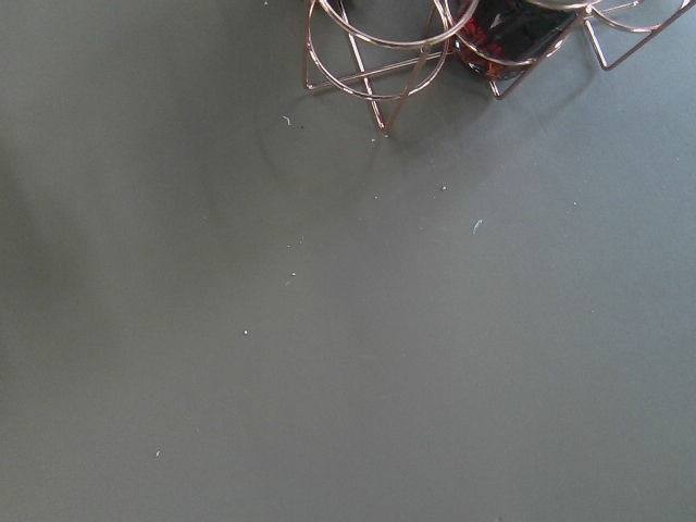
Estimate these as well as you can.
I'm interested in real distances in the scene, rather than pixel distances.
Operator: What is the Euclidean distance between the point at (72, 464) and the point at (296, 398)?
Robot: 14.4 centimeters
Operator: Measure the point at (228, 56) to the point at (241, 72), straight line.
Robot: 1.5 centimeters
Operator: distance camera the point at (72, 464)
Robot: 31.4 centimeters
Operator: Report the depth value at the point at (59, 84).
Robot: 33.8 centimeters
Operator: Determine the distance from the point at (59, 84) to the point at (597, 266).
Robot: 39.5 centimeters
